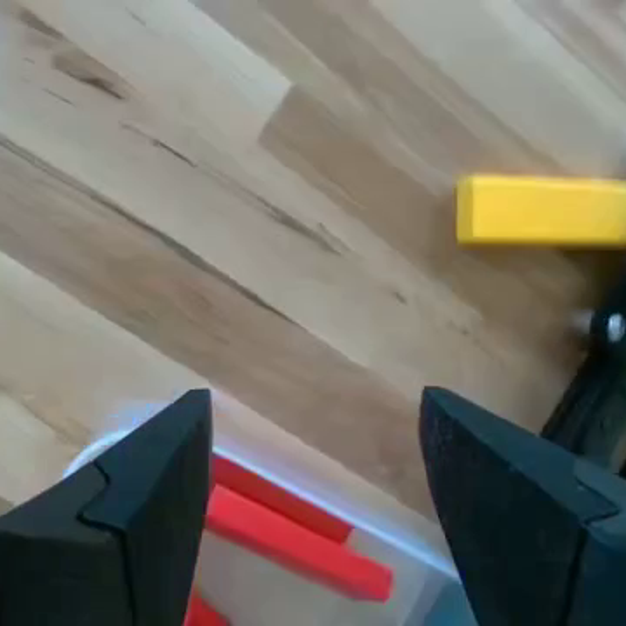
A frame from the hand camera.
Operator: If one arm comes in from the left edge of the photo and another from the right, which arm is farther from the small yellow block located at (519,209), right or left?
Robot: Left.
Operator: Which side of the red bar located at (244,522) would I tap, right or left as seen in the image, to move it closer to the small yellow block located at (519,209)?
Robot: Left.
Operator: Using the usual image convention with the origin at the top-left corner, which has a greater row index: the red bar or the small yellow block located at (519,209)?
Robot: The red bar.
